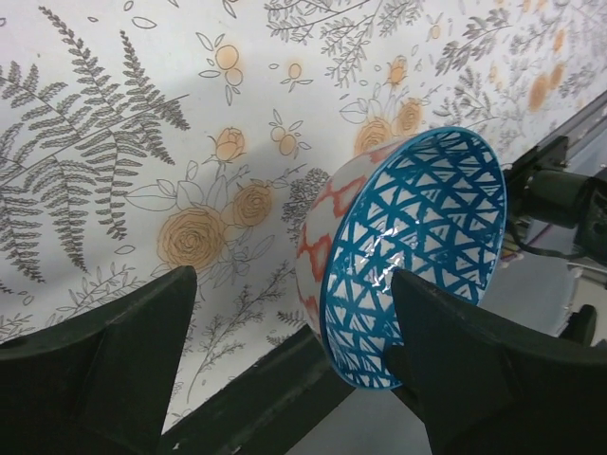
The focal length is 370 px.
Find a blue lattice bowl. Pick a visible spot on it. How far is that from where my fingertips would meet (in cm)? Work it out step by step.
Where the fingertips would meet: pixel (292, 276), depth ≈ 14.9 cm
Blue lattice bowl: pixel (427, 215), depth ≈ 19.9 cm
Forward = object depth - fingertip depth = 19.9 - 14.9 = 5.0 cm
Right of the fingertips ≈ 7.2 cm
Down from the fingertips ≈ -2.6 cm
Distance = sqrt(forward^2 + right^2 + down^2) = sqrt(5.0^2 + 7.2^2 + (-2.6)^2) = 9.1 cm
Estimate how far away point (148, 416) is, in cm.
10.5
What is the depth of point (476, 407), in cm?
8.0
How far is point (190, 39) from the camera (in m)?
0.173
